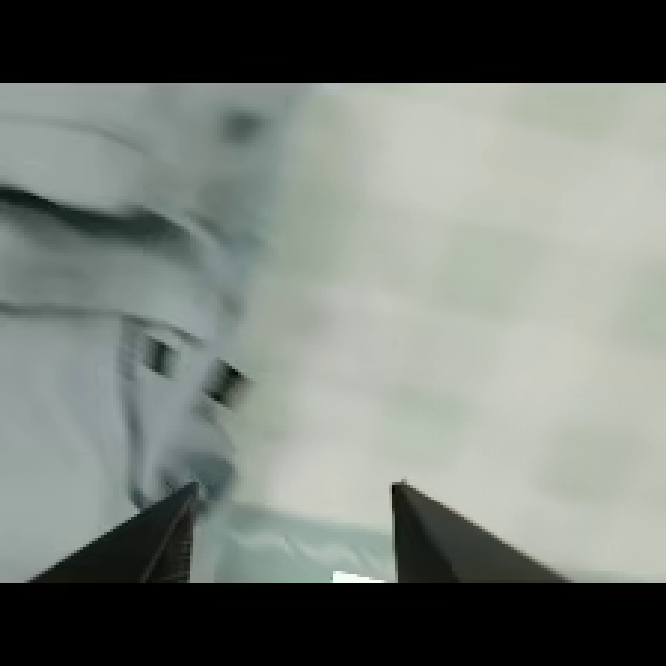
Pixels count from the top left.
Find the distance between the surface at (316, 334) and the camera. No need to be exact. about 302 millimeters
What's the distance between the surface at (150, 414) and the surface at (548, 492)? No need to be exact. about 193 millimeters
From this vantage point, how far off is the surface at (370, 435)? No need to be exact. about 320 millimeters
